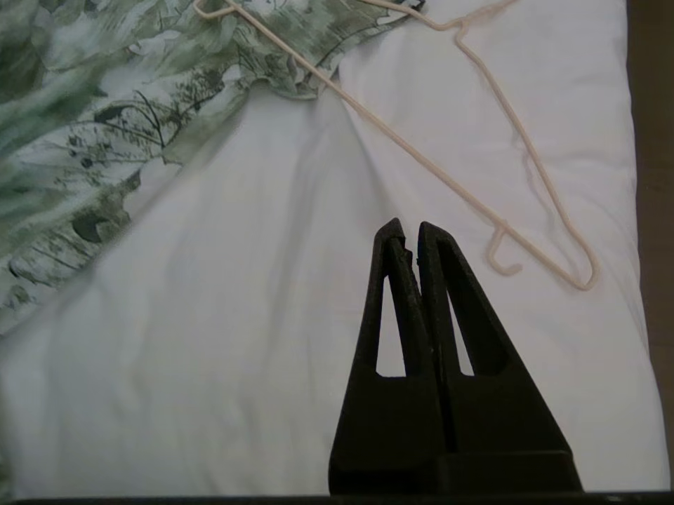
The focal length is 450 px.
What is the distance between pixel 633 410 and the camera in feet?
0.807

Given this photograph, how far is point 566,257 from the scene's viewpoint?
0.890ft

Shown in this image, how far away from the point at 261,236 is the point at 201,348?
78 millimetres

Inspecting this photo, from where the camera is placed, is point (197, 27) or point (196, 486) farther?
point (197, 27)

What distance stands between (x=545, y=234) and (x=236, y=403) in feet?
0.711

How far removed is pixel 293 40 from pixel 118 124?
140 millimetres

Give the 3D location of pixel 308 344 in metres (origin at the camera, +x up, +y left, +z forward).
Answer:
(-0.055, 0.017, 0.270)

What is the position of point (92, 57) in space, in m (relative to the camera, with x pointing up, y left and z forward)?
(0.152, 0.189, 0.362)

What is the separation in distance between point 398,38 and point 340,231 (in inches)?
6.67

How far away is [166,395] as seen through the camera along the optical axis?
27.0cm

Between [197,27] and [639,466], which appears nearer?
[639,466]

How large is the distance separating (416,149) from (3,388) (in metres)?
0.299

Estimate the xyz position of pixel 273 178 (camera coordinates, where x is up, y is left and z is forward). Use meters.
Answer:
(0.051, 0.043, 0.313)

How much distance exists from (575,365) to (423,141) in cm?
17.6

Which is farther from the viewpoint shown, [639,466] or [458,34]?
[458,34]

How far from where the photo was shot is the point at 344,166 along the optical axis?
0.309m

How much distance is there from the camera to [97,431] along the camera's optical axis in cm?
27.0

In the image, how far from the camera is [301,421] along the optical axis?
0.257m

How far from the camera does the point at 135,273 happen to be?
0.296 meters

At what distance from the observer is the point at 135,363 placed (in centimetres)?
27.8

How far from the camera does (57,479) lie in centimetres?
26.9
